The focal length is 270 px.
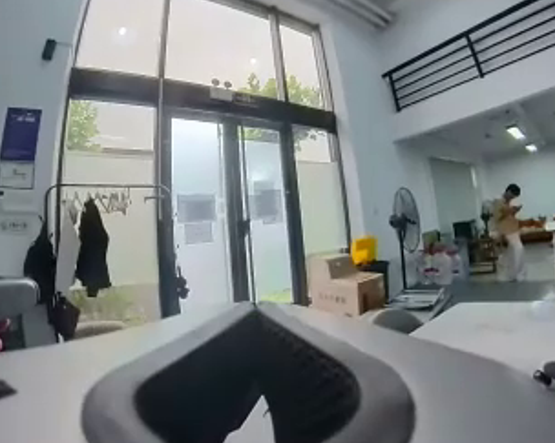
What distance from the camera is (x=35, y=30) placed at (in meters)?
1.556

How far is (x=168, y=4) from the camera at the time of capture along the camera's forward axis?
8.322 ft

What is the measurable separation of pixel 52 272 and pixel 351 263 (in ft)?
9.735

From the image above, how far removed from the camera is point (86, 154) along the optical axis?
2.137 m

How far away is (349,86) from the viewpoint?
12.489 ft

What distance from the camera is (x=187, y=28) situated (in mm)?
2724

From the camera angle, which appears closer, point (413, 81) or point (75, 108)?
point (75, 108)

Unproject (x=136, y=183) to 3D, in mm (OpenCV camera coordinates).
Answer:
(-1350, -334, 2403)

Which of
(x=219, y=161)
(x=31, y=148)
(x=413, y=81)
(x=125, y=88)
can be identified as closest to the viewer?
(x=31, y=148)

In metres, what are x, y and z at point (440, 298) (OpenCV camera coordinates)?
(1.695, 0.844, 2.674)

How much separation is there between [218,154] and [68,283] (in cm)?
192.6

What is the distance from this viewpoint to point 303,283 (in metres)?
3.349

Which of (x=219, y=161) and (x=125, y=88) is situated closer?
(x=125, y=88)

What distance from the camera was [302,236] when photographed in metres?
3.423

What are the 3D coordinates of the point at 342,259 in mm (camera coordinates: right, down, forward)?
(753, 456, 3201)

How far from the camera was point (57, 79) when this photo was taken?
5.675 feet

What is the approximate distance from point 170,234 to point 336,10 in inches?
177.02

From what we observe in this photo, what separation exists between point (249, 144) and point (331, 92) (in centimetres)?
179.8

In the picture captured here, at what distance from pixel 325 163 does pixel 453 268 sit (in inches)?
95.56

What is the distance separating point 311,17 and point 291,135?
2.317m

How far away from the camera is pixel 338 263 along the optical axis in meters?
3.145

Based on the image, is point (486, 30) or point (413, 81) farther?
point (413, 81)

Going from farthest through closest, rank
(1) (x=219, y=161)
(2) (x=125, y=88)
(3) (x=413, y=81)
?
(3) (x=413, y=81) → (1) (x=219, y=161) → (2) (x=125, y=88)
